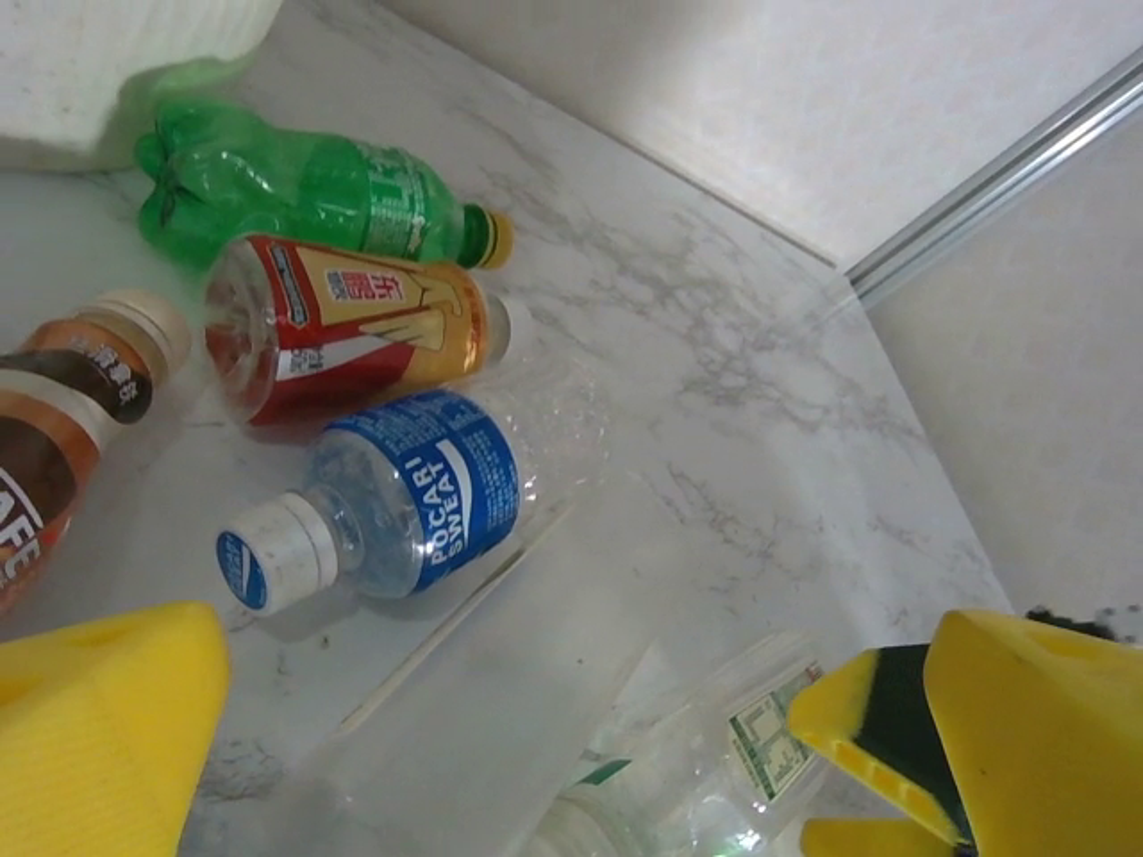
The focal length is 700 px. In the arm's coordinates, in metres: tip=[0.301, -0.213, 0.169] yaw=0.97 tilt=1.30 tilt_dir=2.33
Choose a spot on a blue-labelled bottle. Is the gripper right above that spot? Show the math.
Blue-labelled bottle: at (402, 502)
Where the gripper would land: (227, 825)
Error right in the picture ~ 0.008 m
Error up in the picture ~ 0.078 m
Picture right, in the arm's axes = (cos(yaw), sin(yaw)) = (cos(0.97), sin(0.97)) = (0.565, 0.825)
Picture up, in the arm's axes = (-sin(yaw), cos(yaw)) = (-0.825, 0.565)
Move = error right * picture right + error up * picture up = 0.008 * (0.565, 0.825) + 0.078 * (-0.825, 0.565) = (-0.060, 0.051) m
Goal = tip + move = (0.301, -0.213) + (-0.060, 0.051) = (0.241, -0.162) m
Length of the move = sqrt((-0.060)**2 + 0.051**2) = 0.079 m
Lined up (within 0.02 m)? 0.079 >= 0.02, so no
